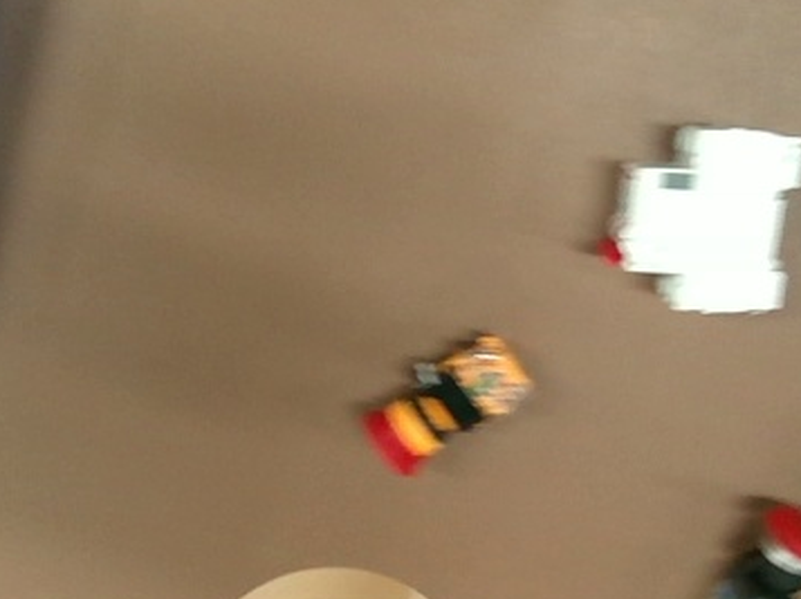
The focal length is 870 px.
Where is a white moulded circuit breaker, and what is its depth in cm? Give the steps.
Location: (698, 223)
Edge pixels: (688, 311), (719, 129)
Size in the image = √((719 − 688)² + (311 − 129)²) = 185 px
Actual size ≈ 7.6 cm
Distance = focal length × actual size ÷ size in the image = 870 × 7.6 ÷ 185 = 35.7 cm
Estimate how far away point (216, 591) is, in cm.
49.3
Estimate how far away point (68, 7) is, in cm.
39.5
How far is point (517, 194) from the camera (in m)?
0.403
